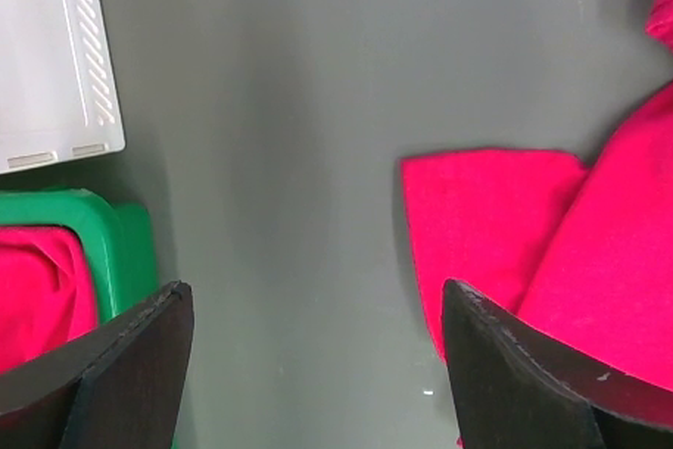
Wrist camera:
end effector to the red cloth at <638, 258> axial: 0.045 metres
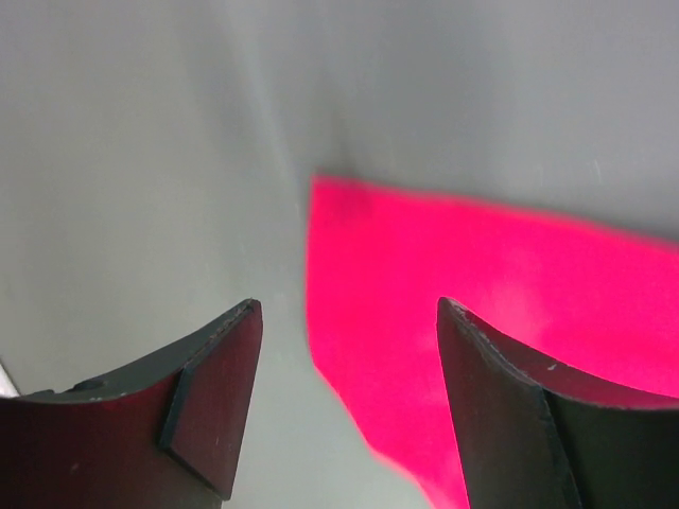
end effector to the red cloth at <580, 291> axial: 0.023 metres
